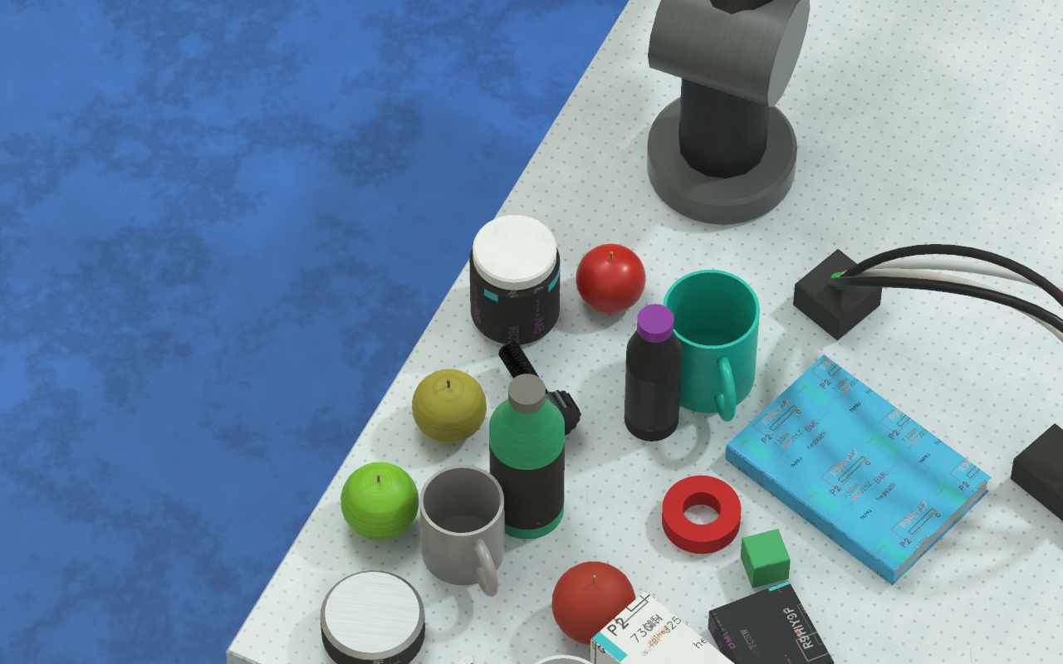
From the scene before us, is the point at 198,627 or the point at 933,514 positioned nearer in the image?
the point at 933,514

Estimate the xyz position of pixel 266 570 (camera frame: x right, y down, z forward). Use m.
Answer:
(-0.269, 0.242, 4.291)

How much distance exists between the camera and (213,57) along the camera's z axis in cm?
467.3

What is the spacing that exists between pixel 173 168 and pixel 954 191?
45.05 inches

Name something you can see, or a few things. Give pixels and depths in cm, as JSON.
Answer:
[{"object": "jar", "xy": [514, 280], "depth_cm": 355.9}, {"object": "bottle", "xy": [653, 375], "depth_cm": 349.9}]

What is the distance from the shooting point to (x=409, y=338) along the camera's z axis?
445.6 centimetres

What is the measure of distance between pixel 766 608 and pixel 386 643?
1.024 ft

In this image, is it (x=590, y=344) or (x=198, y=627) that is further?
(x=198, y=627)

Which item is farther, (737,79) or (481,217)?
(481,217)

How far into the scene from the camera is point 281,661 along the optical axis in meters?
3.456

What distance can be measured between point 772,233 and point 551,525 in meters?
0.365

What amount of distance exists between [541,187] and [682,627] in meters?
0.508

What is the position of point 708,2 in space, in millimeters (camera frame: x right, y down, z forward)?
(149, -276, 3548)

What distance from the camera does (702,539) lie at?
350.1cm

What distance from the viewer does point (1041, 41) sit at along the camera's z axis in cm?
382.9

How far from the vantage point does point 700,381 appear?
11.677 ft

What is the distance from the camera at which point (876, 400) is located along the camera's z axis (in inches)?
140.84

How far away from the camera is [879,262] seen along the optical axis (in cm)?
352.8
